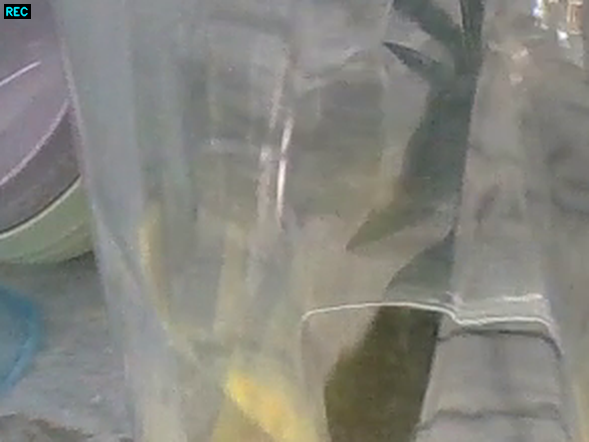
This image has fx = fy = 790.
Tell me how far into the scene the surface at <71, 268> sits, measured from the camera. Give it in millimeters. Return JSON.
{"result_mm": 511}
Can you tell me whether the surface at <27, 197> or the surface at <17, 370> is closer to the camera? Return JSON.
{"result": "surface at <27, 197>"}
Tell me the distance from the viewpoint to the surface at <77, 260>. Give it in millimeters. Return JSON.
{"result_mm": 512}
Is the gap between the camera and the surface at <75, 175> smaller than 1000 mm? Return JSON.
{"result": true}
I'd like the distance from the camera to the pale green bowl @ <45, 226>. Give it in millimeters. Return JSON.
{"result_mm": 440}
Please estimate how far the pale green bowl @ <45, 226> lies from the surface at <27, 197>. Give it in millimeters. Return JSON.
{"result_mm": 24}
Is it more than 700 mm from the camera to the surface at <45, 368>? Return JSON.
{"result": false}
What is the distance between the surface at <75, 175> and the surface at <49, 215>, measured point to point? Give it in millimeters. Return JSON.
{"result_mm": 26}
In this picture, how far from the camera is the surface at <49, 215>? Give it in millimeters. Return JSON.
{"result_mm": 434}
